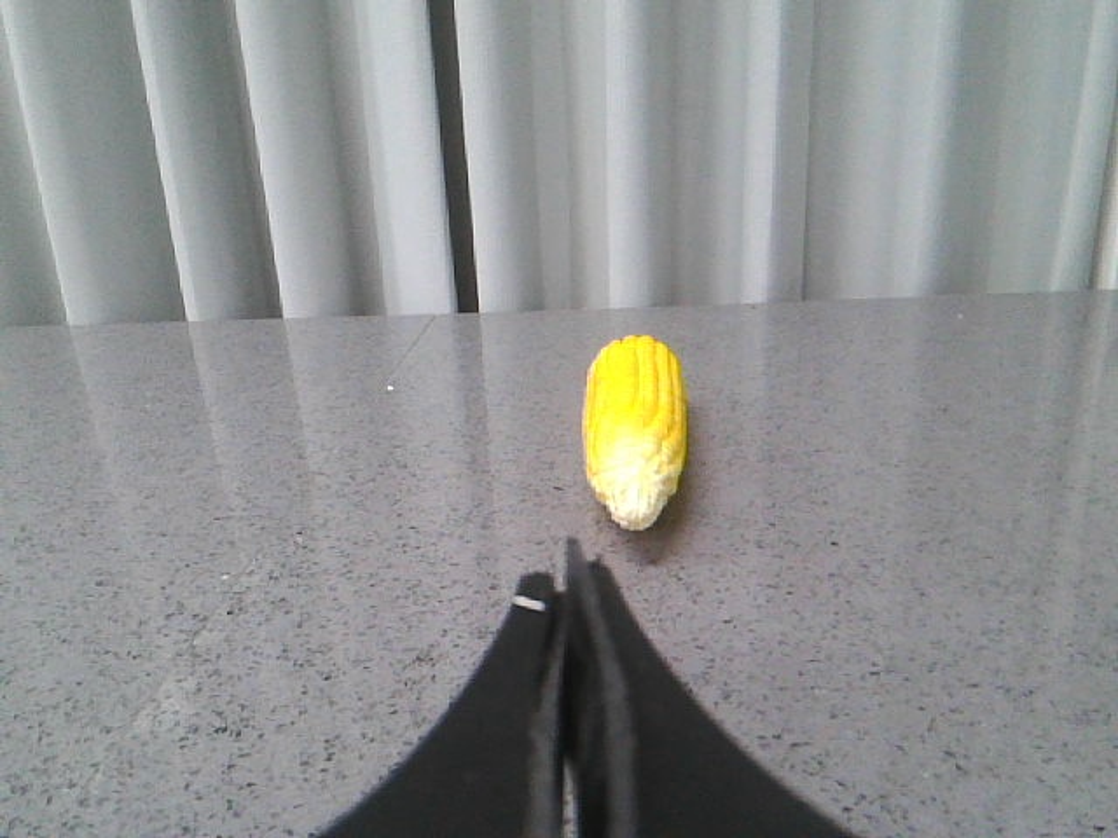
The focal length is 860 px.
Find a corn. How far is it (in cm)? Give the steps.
Pixel: (638, 425)
Opposite edges: (582, 432), (687, 432)
Size in pixels = 687 - 582 = 105 px
Physical size: about 4.7 cm
Depth = focal length * physical size / size in pixels = 860 * 4.7 / 105 = 38.5 cm
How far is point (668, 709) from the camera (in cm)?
7.9
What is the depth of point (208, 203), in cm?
74.5
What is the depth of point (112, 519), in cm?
39.8
